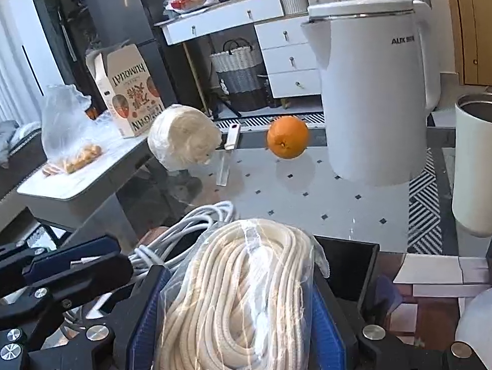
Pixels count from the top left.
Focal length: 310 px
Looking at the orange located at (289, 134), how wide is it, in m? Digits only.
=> 0.064
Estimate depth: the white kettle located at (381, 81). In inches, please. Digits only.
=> 11.4
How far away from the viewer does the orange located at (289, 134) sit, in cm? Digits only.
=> 43.8
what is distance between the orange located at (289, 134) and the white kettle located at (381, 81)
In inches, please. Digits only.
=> 6.7
